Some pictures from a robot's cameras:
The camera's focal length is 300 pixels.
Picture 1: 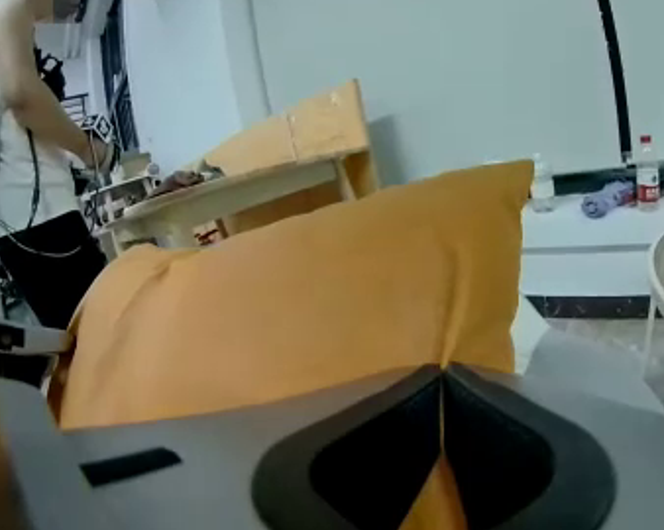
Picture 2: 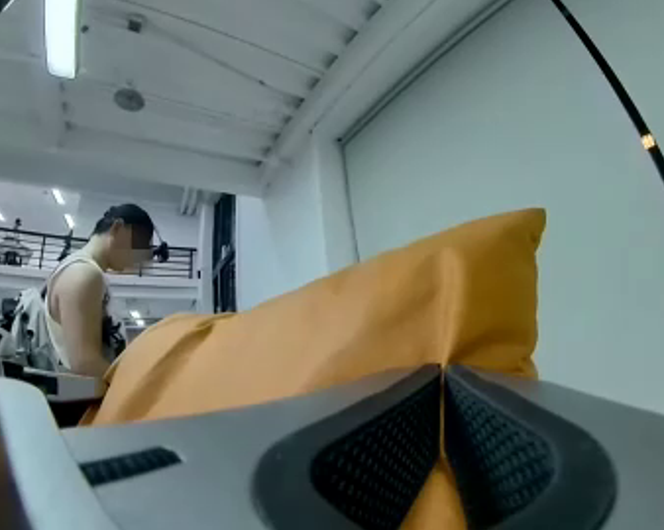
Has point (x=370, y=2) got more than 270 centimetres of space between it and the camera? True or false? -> false
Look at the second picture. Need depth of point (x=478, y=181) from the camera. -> roughly 115.1 centimetres
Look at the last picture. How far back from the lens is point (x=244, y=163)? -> roughly 294.9 centimetres
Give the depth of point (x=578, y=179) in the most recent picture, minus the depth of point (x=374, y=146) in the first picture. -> -54.9 centimetres
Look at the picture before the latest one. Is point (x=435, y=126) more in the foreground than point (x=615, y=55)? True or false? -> false
